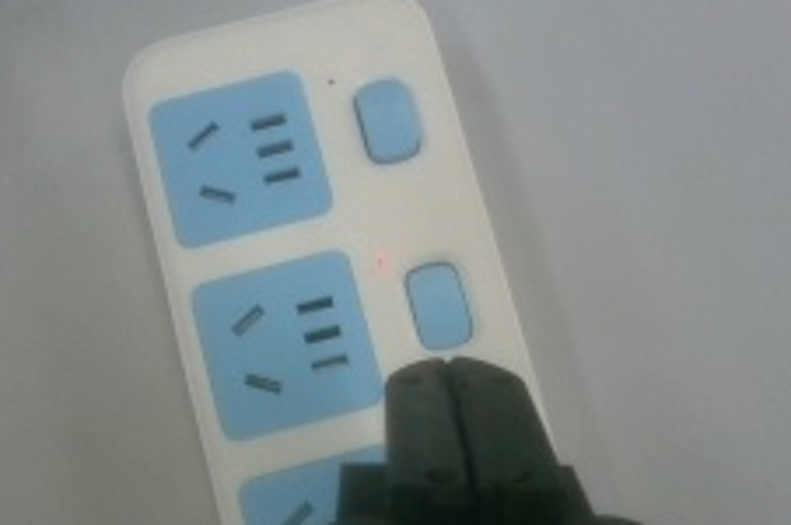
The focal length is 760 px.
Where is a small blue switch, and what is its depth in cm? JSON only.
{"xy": [383, 99], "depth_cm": 16.5}
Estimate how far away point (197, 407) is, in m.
0.16
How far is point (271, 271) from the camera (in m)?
0.16
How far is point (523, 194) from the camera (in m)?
0.19
